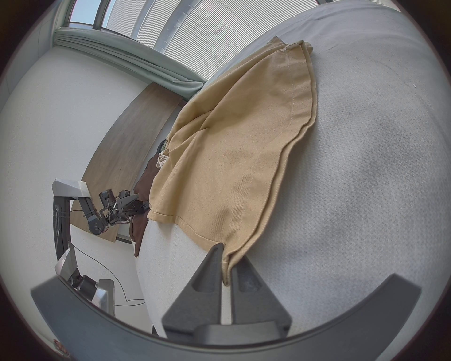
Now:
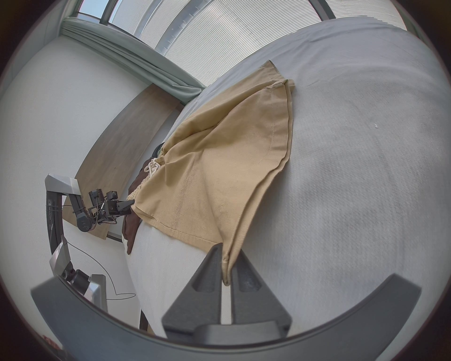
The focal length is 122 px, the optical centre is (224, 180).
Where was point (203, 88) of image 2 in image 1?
[205, 81]
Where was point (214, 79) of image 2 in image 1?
[216, 71]
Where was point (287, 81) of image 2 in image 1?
[303, 42]
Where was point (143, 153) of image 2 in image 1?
[148, 152]
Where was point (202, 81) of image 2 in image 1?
[204, 75]
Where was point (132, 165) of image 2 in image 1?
[138, 165]
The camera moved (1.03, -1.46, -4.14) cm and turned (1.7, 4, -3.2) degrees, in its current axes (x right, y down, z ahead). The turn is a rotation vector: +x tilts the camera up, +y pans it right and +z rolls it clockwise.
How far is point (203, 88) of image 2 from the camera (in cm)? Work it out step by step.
Match in image 1: (205, 81)
Lens distortion: too large to triangulate
Estimated depth ≈ 104.2 cm
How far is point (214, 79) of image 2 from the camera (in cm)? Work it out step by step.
Match in image 1: (216, 71)
Lens distortion: too large to triangulate
Estimated depth ≈ 98.6 cm
